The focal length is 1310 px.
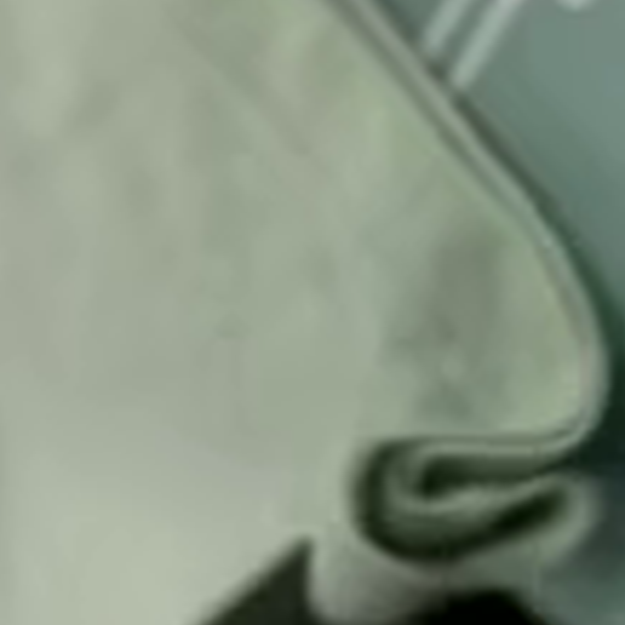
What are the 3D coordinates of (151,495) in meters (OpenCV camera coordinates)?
(-0.026, 0.030, 0.213)

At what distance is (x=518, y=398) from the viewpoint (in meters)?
0.159

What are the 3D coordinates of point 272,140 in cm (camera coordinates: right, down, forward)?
(-0.5, -2.1, 16.4)

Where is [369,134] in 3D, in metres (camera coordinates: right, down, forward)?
(0.007, -0.021, 0.155)

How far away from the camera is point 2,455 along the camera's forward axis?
232 mm

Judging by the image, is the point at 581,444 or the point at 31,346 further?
the point at 31,346

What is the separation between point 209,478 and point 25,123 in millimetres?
60

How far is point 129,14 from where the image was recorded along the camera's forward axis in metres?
0.168

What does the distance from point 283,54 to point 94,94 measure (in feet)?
0.109

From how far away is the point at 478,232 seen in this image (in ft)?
0.496

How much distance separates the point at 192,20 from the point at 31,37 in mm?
30

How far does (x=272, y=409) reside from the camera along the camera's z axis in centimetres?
18.7

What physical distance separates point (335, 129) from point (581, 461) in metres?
0.050

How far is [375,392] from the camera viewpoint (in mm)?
173

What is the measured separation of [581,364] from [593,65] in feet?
0.118

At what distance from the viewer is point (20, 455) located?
0.229 meters

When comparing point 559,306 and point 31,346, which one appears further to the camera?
point 31,346

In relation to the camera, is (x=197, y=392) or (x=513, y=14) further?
(x=197, y=392)

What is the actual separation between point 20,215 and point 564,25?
9.8 cm

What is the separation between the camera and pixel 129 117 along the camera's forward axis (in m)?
0.177

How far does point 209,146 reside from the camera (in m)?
0.171
